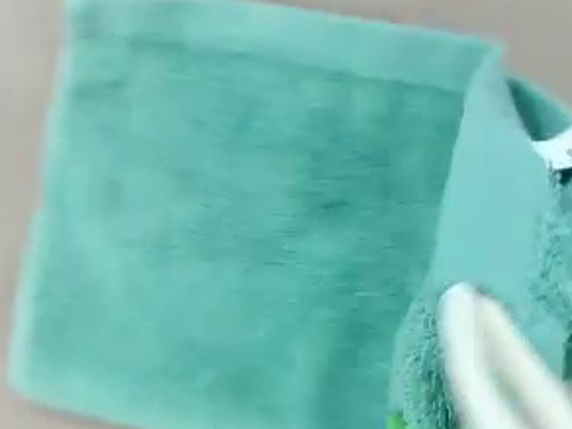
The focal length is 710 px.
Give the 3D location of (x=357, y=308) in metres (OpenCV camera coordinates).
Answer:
(0.028, 0.037, 0.278)

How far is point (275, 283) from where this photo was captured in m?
0.28

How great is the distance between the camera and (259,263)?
0.28 meters

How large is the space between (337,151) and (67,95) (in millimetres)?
116

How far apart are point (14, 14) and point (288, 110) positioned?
5.19 inches

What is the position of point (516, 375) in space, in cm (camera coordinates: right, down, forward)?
(4.1, 2.9, 12.2)

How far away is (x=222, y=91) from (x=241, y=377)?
0.377ft

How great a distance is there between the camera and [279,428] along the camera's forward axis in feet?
0.93

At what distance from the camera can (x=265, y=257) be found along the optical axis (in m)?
0.28

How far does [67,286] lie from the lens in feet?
0.95

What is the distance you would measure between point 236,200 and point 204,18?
75mm

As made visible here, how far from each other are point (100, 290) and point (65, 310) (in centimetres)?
1.9

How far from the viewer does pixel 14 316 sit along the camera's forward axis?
0.29 m

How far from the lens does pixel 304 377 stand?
0.28 m

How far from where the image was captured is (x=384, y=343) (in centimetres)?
27.6

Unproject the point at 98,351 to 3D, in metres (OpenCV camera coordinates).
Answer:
(-0.080, 0.056, 0.289)

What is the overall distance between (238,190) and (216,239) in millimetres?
21

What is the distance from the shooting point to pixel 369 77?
0.909 ft
